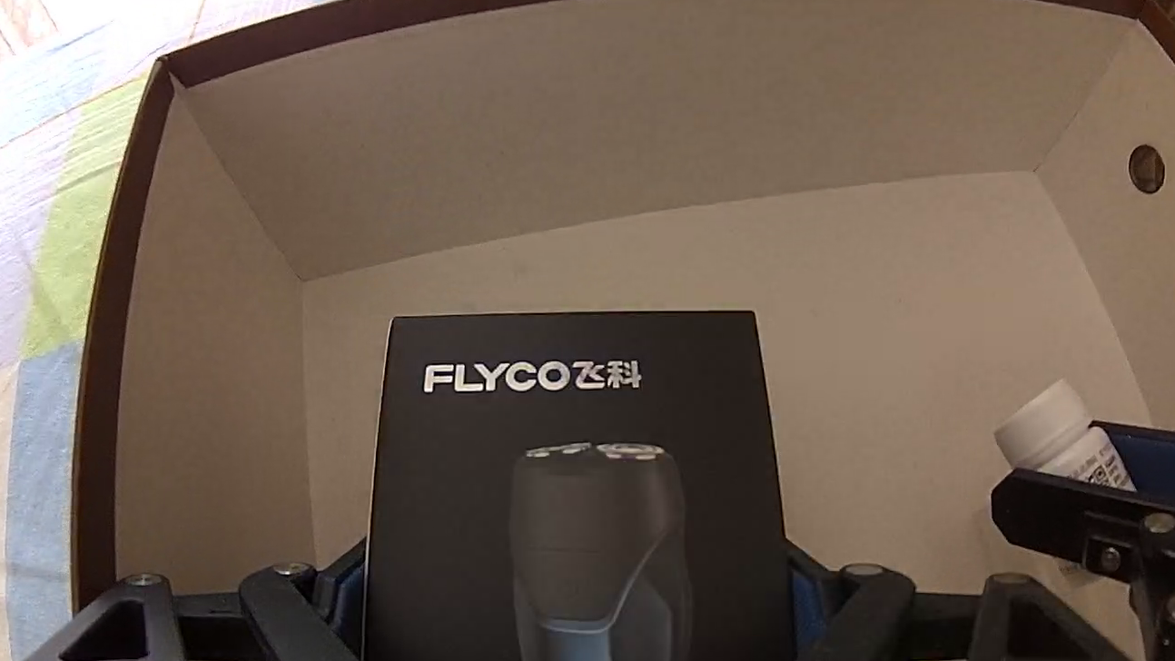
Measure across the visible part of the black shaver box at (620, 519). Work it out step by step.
True size ~ 7.7 cm
Edge pixels: (371, 519), (781, 519)
Size in the image = 781 - 371 = 410 px
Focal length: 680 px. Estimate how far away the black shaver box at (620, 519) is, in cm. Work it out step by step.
Distance from the camera = focal length * true size / size in the image = 680 * 7.7 / 410 = 12.8 cm
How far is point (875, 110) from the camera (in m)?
0.21
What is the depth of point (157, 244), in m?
0.14
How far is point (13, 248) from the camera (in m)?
0.26
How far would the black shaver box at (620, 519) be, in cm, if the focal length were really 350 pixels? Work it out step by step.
Distance from the camera = focal length * true size / size in the image = 350 * 7.7 / 410 = 6.6 cm
